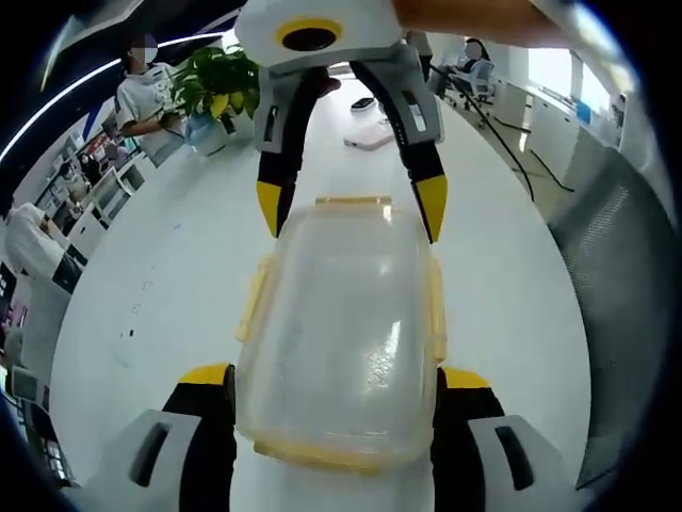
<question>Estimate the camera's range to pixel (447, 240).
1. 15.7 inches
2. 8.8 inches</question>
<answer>2. 8.8 inches</answer>
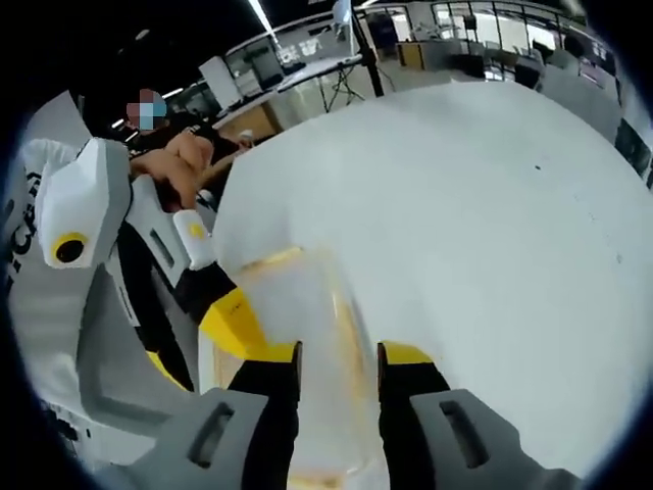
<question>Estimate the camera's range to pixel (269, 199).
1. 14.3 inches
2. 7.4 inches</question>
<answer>1. 14.3 inches</answer>
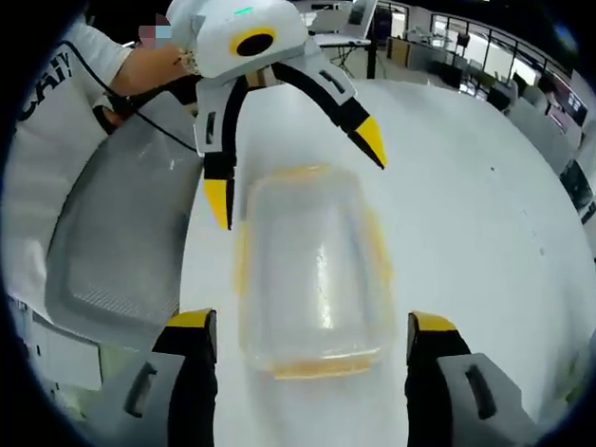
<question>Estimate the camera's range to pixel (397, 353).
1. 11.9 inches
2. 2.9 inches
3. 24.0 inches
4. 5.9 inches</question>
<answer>4. 5.9 inches</answer>
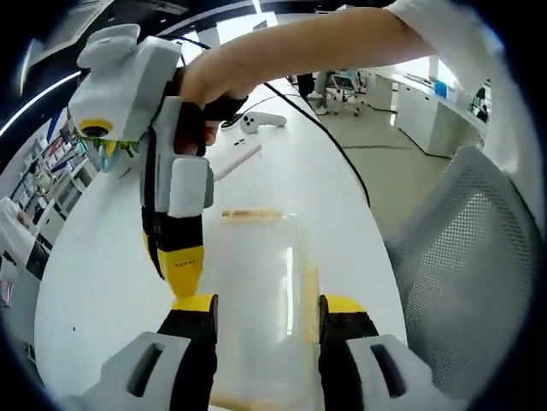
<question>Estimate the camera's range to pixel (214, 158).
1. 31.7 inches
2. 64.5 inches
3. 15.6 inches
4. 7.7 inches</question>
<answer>3. 15.6 inches</answer>
